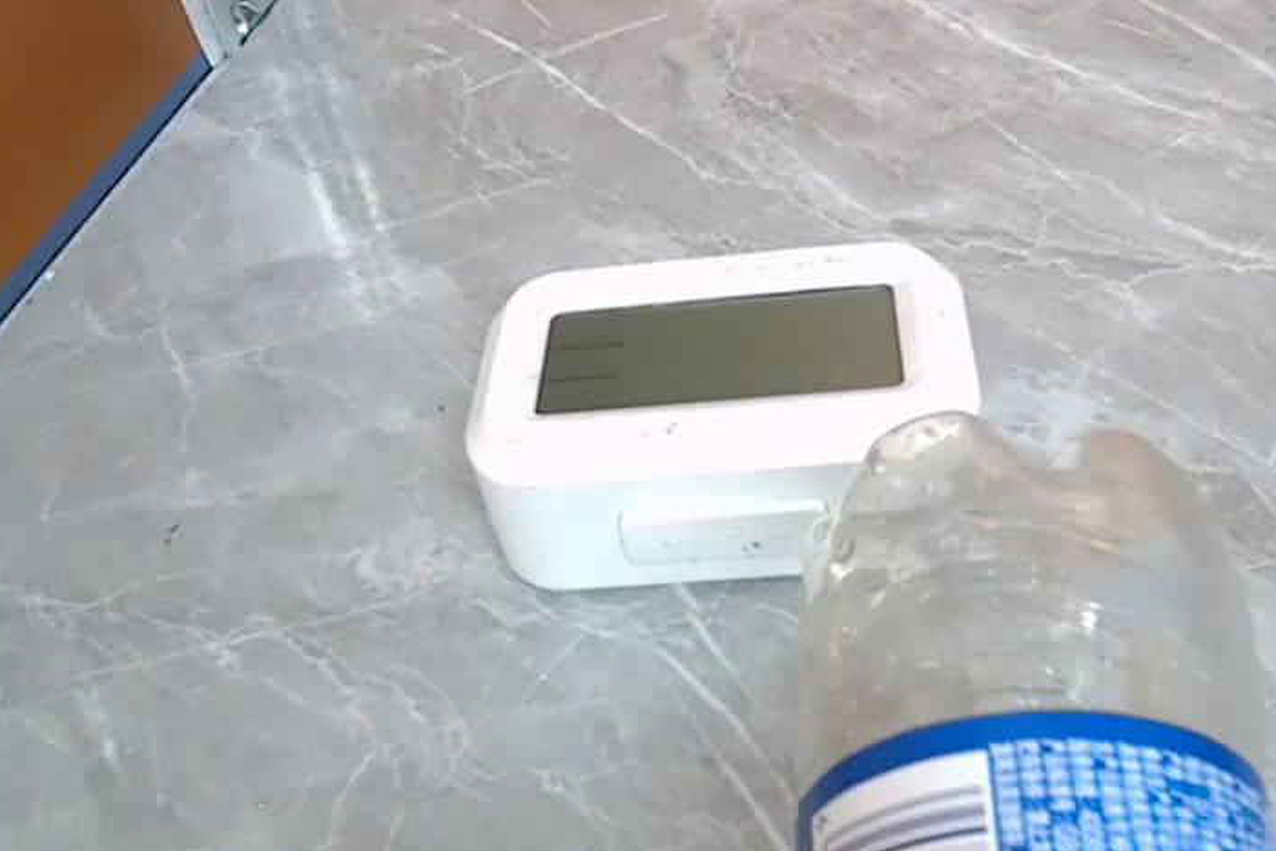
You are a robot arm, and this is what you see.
> If I'm looking through this camera, how far away is the white timer at pixel [728, 410]?
20.8 centimetres
> Is the white timer at pixel [728, 410]'s width bigger than 14 centimetres?
nope
> What's the physical length of the white timer at pixel [728, 410]?
8.8 centimetres
